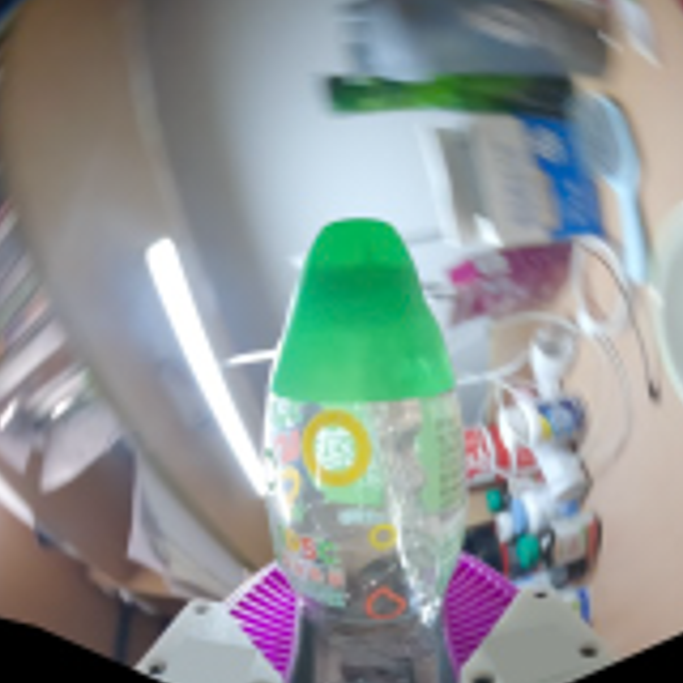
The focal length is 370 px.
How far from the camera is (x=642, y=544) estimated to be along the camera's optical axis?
0.797 ft

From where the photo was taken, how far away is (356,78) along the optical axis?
0.924 feet

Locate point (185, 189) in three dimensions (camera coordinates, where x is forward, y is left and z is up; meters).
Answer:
(0.517, 0.245, 0.245)

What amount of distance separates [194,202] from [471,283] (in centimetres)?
43.1

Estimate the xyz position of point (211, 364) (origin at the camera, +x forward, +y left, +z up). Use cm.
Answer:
(35.0, 12.7, -2.0)

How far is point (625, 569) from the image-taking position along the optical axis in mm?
265

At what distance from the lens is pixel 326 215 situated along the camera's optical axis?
0.549 m

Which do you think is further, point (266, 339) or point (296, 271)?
point (266, 339)

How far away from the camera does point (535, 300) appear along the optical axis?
0.427 metres

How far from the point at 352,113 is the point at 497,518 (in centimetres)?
57.8

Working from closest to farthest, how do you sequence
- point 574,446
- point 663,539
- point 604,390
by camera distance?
point 663,539 < point 604,390 < point 574,446

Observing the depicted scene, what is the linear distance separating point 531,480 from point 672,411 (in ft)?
0.968

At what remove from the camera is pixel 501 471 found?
505 mm

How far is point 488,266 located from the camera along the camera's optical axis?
1.185 feet

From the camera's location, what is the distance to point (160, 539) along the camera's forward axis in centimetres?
23.3

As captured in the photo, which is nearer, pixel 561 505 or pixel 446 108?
pixel 446 108

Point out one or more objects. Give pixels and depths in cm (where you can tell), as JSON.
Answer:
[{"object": "green cap", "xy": [352, 313]}, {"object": "clear plastic bottle", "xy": [360, 497]}, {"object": "green-and-white box", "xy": [437, 91], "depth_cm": 28.5}]

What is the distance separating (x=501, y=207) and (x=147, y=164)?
362 mm
